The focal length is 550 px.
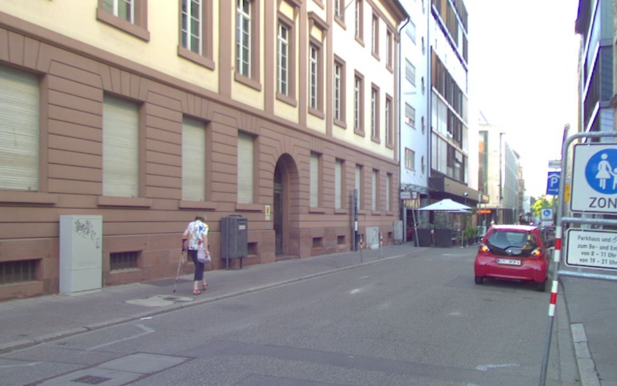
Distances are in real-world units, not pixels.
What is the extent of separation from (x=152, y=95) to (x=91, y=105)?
6.33 feet

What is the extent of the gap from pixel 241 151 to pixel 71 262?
25.2 feet

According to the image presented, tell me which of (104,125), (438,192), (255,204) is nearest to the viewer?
(104,125)

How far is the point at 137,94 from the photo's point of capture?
12.5 meters

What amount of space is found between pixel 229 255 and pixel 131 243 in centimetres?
365

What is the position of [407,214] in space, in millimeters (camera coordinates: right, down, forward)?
(6458, 1395, 35836)

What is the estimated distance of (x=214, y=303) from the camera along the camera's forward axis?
10.3m

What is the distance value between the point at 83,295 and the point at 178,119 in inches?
205

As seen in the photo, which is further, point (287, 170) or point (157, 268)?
point (287, 170)

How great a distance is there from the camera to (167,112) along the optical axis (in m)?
13.5

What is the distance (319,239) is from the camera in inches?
873

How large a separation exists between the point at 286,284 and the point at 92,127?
562 cm

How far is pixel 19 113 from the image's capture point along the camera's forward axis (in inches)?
394

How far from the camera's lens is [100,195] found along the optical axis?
11.3 meters

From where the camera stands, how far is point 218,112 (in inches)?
611

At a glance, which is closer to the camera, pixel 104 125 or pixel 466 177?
pixel 104 125

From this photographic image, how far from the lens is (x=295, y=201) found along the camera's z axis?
67.5 feet

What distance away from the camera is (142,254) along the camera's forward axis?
12.5 meters

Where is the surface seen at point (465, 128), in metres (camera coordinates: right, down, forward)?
(16.82, -6.62, 59.26)

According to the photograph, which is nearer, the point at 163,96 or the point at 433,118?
the point at 163,96

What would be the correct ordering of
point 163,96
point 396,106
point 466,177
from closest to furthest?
point 163,96 → point 396,106 → point 466,177

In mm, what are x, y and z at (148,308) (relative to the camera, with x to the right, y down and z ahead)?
(-2720, 1913, 9336)

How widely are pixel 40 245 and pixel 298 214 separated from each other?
11499mm
